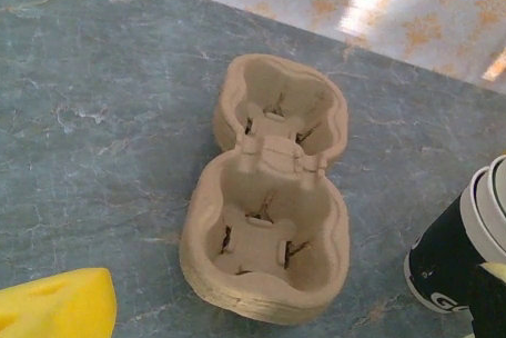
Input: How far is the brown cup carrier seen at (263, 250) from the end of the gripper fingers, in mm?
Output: It measures 221mm.
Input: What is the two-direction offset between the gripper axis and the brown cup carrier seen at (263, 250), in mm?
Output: The gripper should go 18mm left and 141mm down.
